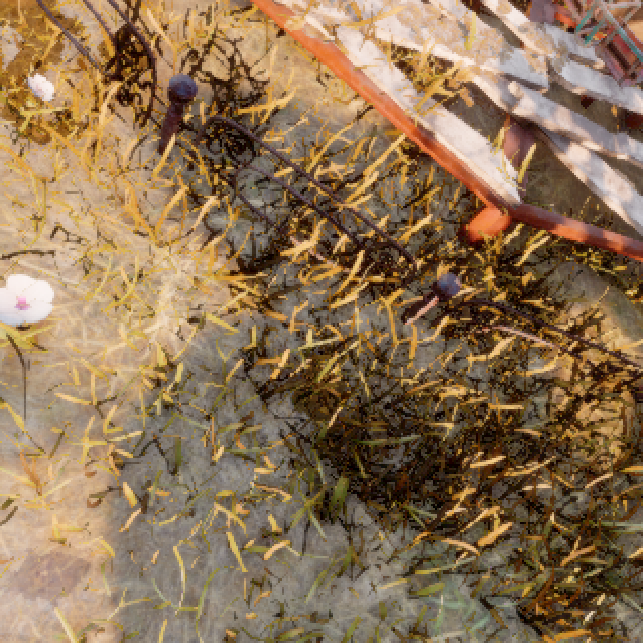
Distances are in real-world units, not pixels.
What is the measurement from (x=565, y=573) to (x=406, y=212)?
9.28 feet

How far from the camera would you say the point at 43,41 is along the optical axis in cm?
449

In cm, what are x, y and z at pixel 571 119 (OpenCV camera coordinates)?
(201, -161, 495)

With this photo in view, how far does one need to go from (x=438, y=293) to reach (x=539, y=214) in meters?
1.25

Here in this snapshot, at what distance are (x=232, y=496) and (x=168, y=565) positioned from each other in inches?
17.0

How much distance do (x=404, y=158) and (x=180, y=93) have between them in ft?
5.37

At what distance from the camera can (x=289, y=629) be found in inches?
129

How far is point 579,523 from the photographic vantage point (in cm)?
402

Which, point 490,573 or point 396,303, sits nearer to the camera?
point 490,573

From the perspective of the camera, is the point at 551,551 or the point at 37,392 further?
the point at 551,551

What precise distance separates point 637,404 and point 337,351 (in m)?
2.57

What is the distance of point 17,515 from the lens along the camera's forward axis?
3.17m

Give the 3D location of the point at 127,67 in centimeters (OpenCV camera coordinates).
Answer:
(-128, -172, 457)

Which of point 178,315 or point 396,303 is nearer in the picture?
point 178,315

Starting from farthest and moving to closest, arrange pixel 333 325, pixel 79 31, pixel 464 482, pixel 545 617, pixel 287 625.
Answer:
pixel 79 31 > pixel 333 325 > pixel 464 482 > pixel 545 617 > pixel 287 625

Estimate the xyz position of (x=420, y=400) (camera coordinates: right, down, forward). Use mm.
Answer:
(654, 506, 4077)

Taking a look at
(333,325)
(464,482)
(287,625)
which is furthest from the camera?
(333,325)

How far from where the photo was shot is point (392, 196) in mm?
5023

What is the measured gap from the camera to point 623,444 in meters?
4.62

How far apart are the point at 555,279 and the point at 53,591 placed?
13.7ft

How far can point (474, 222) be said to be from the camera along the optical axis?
4.87 m

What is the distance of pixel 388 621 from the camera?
3.38 metres

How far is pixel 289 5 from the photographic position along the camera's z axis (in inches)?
177
